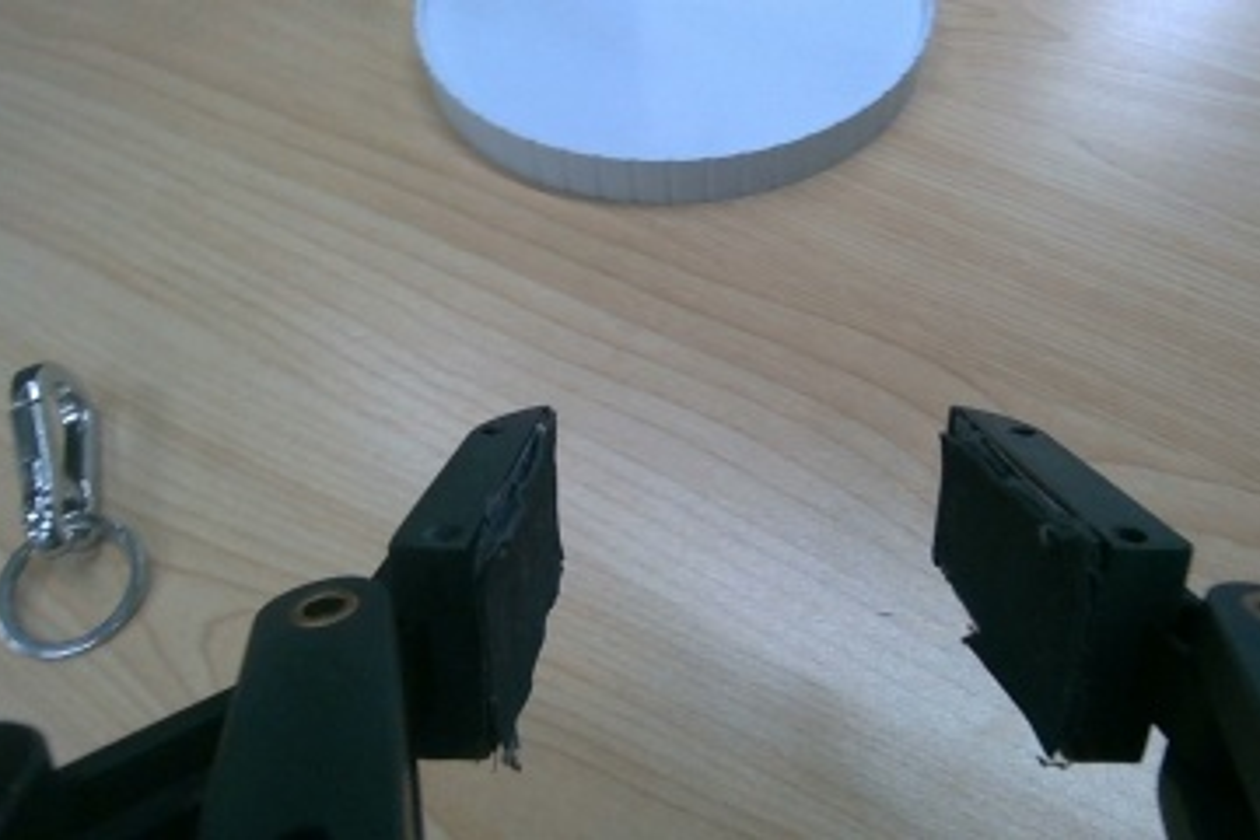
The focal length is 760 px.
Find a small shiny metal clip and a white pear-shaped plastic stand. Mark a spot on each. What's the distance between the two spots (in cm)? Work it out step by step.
Small shiny metal clip: pixel (54, 421), depth ≈ 17.4 cm
White pear-shaped plastic stand: pixel (631, 99), depth ≈ 22.4 cm
Difference across the image ≈ 16.1 cm
Depth difference = 22.4 - 17.4 = 5.0 cm
Straight-line distance = √(difference across the image² + depth difference²) = √(16.1² + 5.0²) = 16.9 cm
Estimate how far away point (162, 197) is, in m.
0.226
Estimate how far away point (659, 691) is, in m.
0.153
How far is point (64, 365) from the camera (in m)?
0.197
